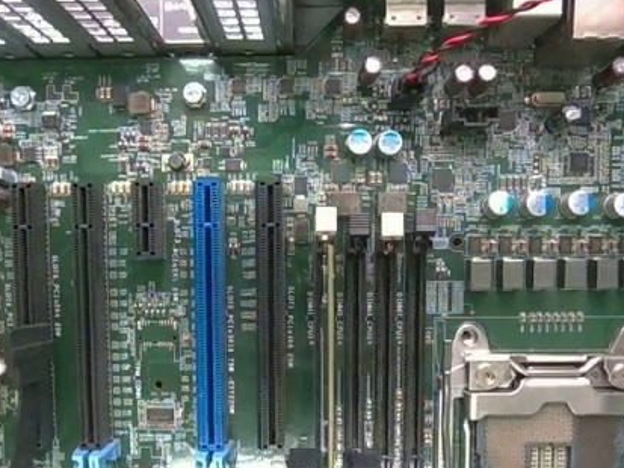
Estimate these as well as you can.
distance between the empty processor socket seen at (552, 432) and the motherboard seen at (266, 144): 5 in
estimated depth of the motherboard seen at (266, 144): 8 in
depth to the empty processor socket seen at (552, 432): 8 in
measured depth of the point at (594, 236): 8 in
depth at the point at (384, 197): 8 in
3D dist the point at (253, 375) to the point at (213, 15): 5 in
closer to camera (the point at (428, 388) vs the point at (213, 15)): the point at (213, 15)
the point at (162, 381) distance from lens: 8 in
